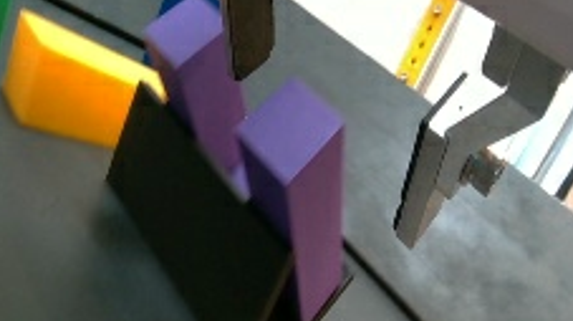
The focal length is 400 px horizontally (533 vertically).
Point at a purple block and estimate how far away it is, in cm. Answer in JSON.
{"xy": [294, 147], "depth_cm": 14.4}
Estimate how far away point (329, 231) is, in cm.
18.2
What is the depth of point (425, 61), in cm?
56.4
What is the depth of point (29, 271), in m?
0.145
